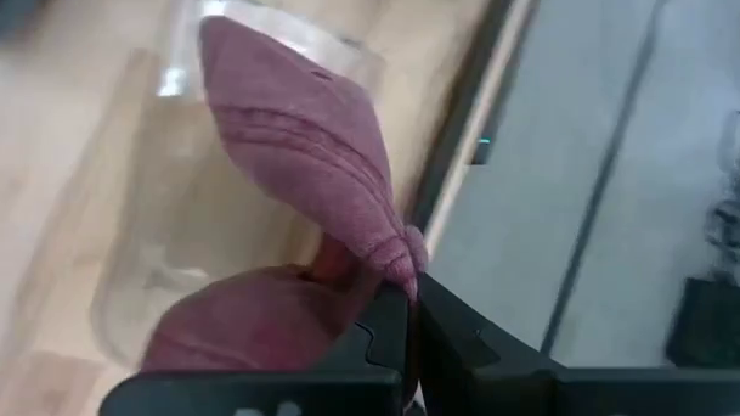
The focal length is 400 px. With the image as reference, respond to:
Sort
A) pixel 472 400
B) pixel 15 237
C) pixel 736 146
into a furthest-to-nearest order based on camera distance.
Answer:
1. pixel 736 146
2. pixel 15 237
3. pixel 472 400

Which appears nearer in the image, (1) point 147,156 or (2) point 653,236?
(1) point 147,156

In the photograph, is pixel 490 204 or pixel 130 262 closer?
pixel 130 262

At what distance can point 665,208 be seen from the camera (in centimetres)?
210.2

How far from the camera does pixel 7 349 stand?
0.823 feet

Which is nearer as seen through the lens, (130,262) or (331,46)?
(130,262)

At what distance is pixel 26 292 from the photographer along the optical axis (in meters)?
0.25

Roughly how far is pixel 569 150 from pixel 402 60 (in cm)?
162.1

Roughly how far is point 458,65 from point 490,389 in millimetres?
374

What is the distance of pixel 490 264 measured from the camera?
1.59 metres

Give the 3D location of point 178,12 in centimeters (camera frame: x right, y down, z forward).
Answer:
(-13.5, -13.7, 27.5)

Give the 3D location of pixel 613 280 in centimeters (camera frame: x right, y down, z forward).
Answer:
(120.8, 36.0, 196.0)

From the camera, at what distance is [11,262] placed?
0.25m

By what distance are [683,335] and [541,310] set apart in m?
1.05

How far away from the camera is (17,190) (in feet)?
0.81

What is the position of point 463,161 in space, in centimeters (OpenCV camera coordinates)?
(8.9, -4.4, 37.7)

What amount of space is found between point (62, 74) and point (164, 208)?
0.10 metres

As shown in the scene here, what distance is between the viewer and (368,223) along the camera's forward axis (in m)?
0.11

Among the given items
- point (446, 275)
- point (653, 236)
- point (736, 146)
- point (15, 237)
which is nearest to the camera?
point (15, 237)

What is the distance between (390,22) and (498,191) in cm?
132.7

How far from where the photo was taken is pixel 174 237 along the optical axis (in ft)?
0.94

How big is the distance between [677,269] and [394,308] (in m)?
2.75

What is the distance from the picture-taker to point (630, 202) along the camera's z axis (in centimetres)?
196.1
